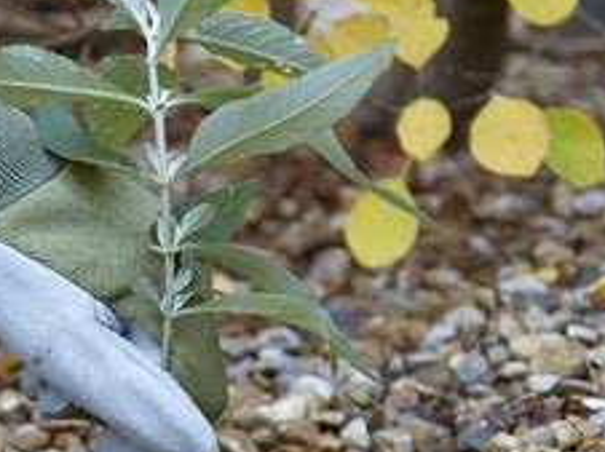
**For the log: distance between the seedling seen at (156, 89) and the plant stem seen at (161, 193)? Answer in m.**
Roughly 0.04 m

